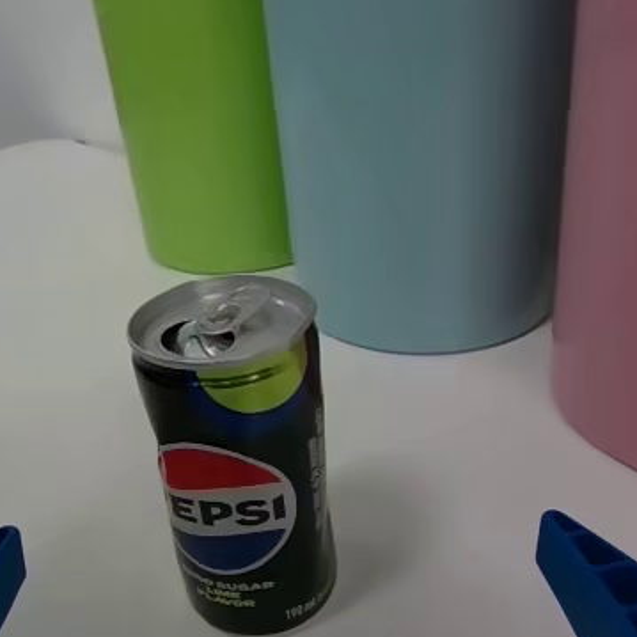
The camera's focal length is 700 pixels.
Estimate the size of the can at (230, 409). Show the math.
True size ≈ 11.0 cm
Endpoints: (217, 279), (253, 634)
Size in the image = √((253 − 217)² + (634 − 279)²) = 357 px
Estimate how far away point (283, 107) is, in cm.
34.4
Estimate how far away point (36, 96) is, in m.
0.92
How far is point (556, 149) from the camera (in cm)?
31.8
